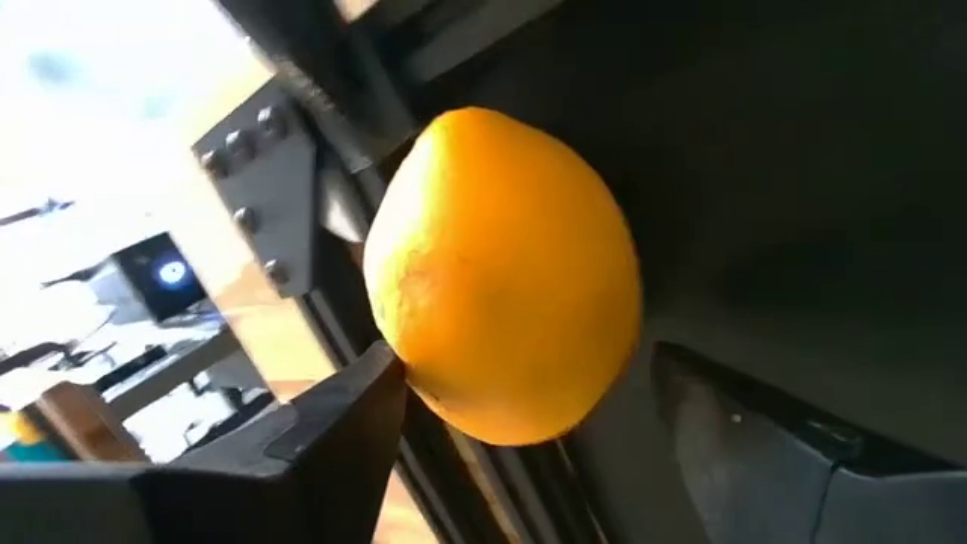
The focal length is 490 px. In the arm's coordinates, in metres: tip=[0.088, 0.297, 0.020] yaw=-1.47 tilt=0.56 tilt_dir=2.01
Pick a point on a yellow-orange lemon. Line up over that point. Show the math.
Yellow-orange lemon: at (503, 272)
Where the gripper would land: (532, 362)
Gap right in the image ≈ 0.001 m
Gap up in the image ≈ 0.031 m
Image right, in the arm's axes = (cos(yaw), sin(yaw)) = (cos(-1.47), sin(-1.47)) = (0.101, -0.995)
Image up, in the arm's axes = (-sin(yaw), cos(yaw)) = (0.995, 0.101)
Move = gap right × image right + gap up × image up = 0.001 × (0.101, -0.995) + 0.031 × (0.995, 0.101) = (0.031, 0.002) m
Target = tip + move = (0.088, 0.297) + (0.031, 0.002) = (0.119, 0.299) m
Distance to move = √(0.031² + 0.002²) = 0.031 m
Lined up before moving (within 0.02 m)? 0.031 ≥ 0.02, so no
